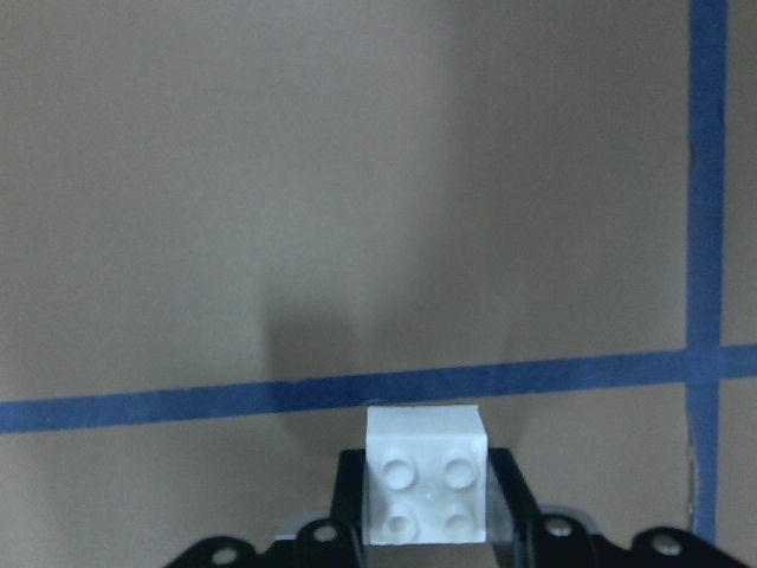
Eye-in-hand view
Q: For my lab report, what is the width of the resting white block @ x=424, y=450 in centimetres? Leave out the unit.
A: 3.0
